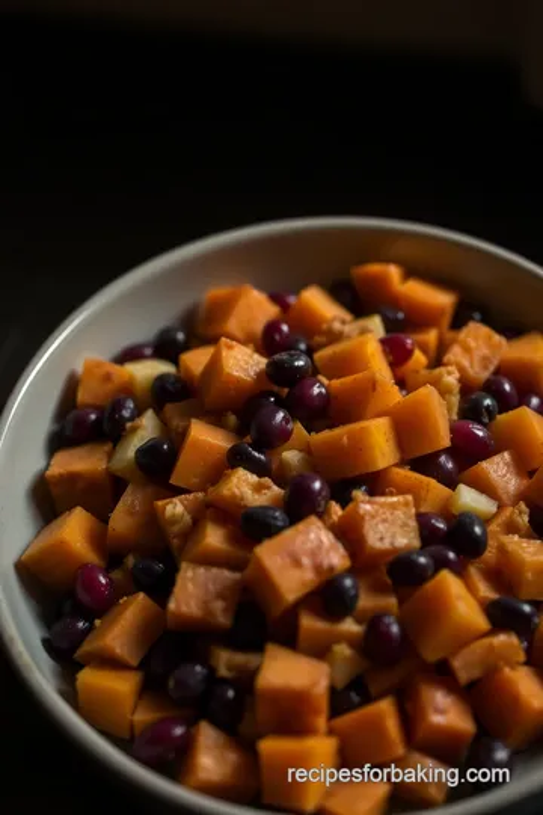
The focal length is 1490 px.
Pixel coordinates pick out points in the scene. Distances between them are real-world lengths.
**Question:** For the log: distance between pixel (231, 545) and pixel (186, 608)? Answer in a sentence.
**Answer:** I'd say 2.2 cm.

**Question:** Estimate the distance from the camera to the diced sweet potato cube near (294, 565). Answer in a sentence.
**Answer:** It's roughly 38.0 cm from the lens.

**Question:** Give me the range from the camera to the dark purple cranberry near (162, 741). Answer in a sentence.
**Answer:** The dark purple cranberry near (162, 741) sits about 37.5 cm away.

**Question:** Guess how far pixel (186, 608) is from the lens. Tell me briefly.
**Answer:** 38.5 cm from the camera.

